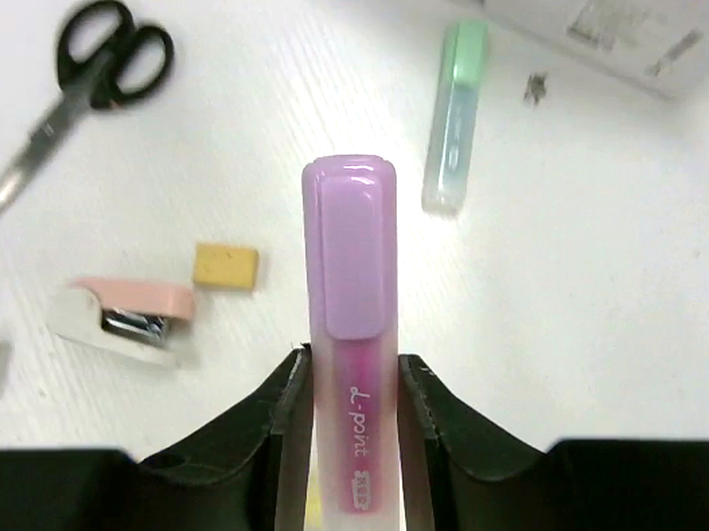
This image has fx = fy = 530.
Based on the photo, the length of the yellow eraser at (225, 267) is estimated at 34 mm.
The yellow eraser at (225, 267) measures 23 mm across.
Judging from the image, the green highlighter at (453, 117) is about 116 mm long.
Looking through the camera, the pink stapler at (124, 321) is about 263 mm away.
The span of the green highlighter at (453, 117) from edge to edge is 25 mm.
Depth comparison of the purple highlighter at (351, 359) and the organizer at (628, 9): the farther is the organizer.
